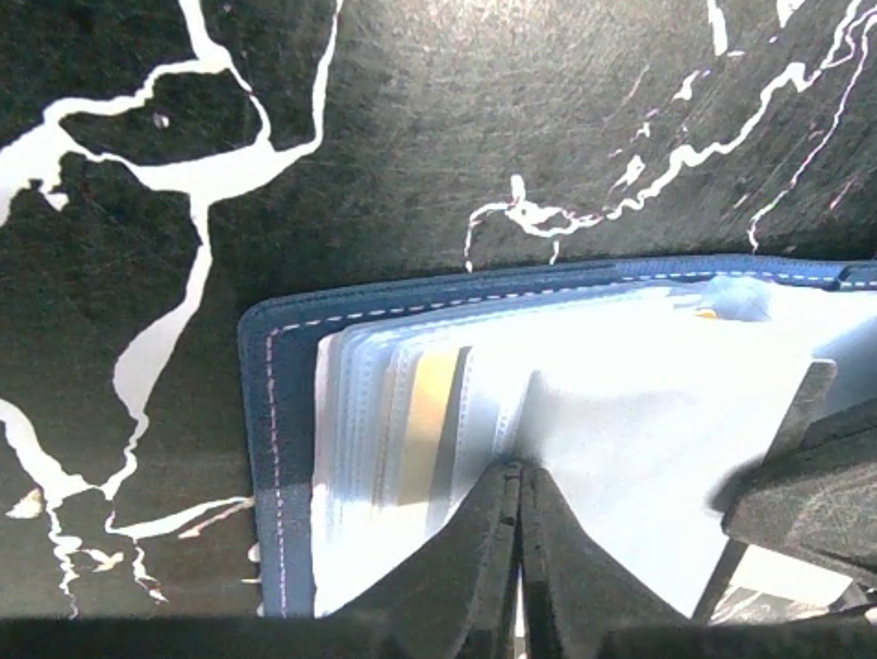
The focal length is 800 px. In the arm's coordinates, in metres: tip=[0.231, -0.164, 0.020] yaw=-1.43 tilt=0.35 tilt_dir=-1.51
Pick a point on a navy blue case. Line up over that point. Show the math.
Navy blue case: at (284, 328)
Going straight down, the gripper lands at: (495, 433)
Gap right in the image ≈ -0.031 m
Gap up in the image ≈ 0.045 m
Image right, in the arm's axes = (cos(yaw), sin(yaw)) = (cos(-1.43), sin(-1.43)) = (0.140, -0.990)
Image up, in the arm's axes = (-sin(yaw), cos(yaw)) = (0.990, 0.140)
Move = gap right * image right + gap up * image up = -0.031 * (0.140, -0.990) + 0.045 * (0.990, 0.140) = (0.040, 0.037) m
Goal = tip + move = (0.231, -0.164) + (0.040, 0.037) = (0.271, -0.127) m
Length of the move = sqrt(0.040^2 + 0.037^2) = 0.054 m
Lined up before moving (within 0.02 m)? 0.054 >= 0.02, so no
